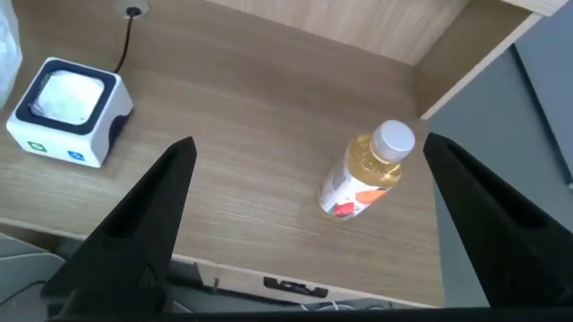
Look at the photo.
need width of the drink bottle at (367, 174)
(A) 65 millimetres
(B) 93 millimetres
(C) 46 millimetres
A
